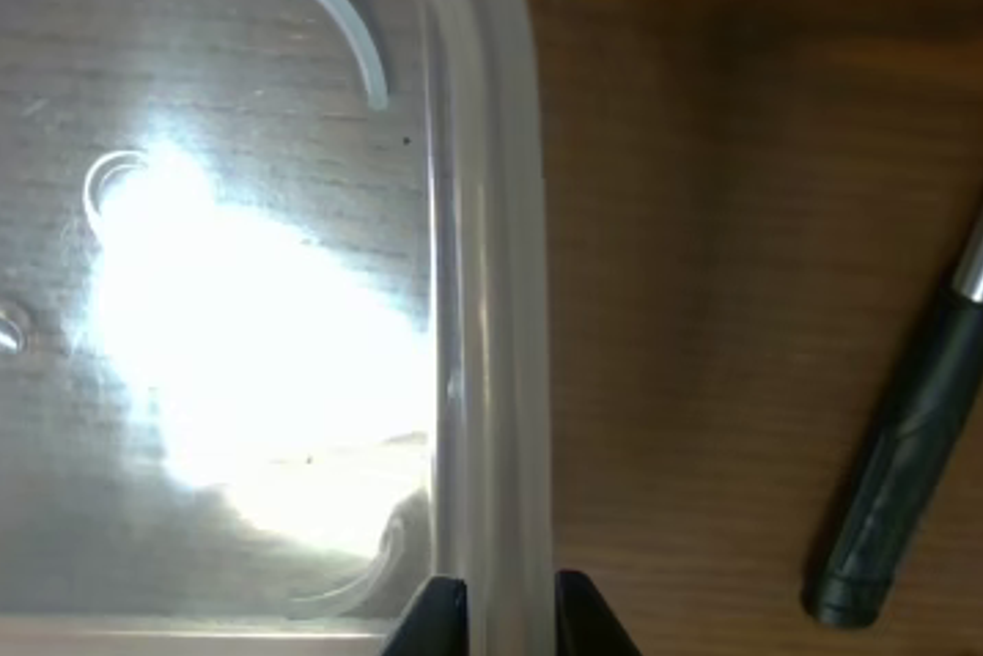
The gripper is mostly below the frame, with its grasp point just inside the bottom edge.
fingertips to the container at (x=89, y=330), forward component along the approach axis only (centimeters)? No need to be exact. 8
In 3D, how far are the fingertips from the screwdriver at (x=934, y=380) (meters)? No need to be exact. 0.11
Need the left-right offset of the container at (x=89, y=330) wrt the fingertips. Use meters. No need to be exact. left: 0.08
